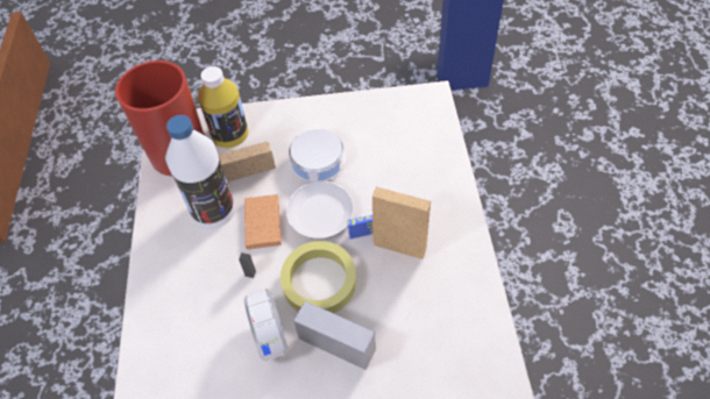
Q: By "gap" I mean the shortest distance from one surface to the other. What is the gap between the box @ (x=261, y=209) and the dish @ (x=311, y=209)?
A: Roughly 0.5 inches.
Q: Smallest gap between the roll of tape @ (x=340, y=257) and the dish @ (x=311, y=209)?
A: Roughly 0.4 inches.
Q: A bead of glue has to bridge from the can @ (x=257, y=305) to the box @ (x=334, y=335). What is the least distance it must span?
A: Roughly 0.6 inches.
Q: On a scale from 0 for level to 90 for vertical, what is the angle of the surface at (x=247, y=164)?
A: Roughly 89°.
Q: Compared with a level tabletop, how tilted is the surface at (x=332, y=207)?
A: Roughly 0°.
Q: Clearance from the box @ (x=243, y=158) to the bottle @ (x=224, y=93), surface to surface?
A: Roughly 1.7 inches.
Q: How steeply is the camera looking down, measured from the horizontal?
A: Roughly 56°.
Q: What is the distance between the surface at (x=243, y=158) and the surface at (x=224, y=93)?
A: Roughly 4.0 inches.
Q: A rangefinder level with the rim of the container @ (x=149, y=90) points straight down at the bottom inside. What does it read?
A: Roughly 6.0 inches.
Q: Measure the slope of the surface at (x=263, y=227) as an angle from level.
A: Roughly 0°.
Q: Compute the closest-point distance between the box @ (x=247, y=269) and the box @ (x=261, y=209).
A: Roughly 1.3 inches.
